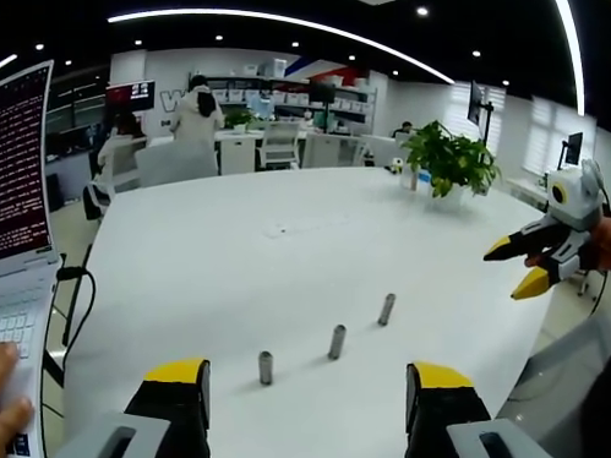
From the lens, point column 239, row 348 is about 12.5 in away.
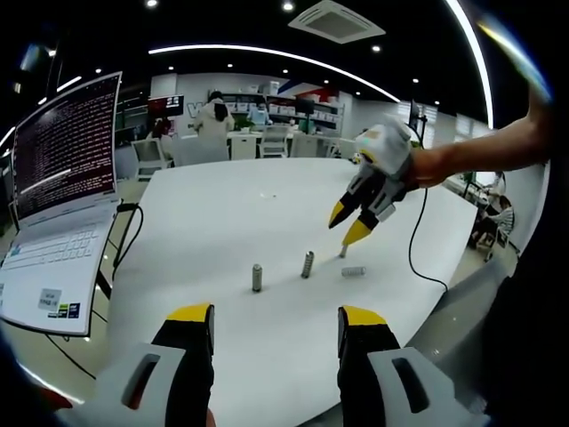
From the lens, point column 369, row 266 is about 15.0 in away.
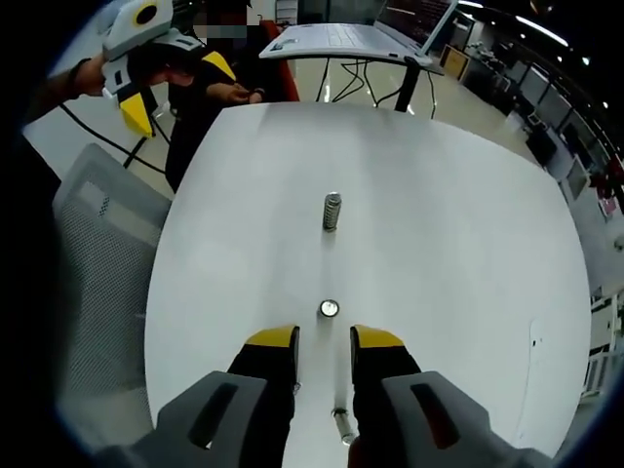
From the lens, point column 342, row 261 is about 8.7 in away.
